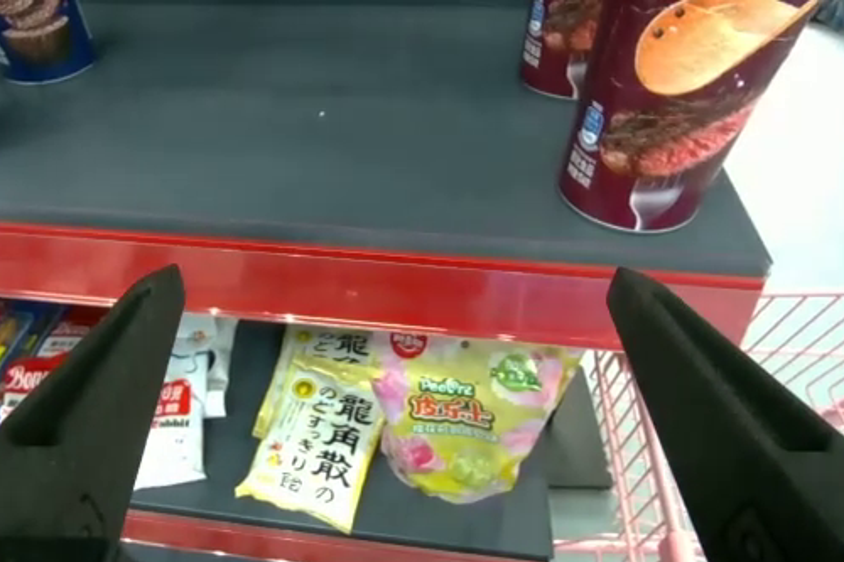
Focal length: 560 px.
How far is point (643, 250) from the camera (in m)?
0.245
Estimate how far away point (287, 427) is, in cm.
62.5
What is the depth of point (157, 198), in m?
0.284
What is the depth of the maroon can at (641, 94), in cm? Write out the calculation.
Physical size ≈ 6.3 cm
Opposite edges: (584, 79), (747, 122)
Size in the image = √((747 − 584)² + (122 − 79)²) = 169 px
Distance = focal length × physical size / size in the image = 560 × 6.3 / 169 = 20.9 cm
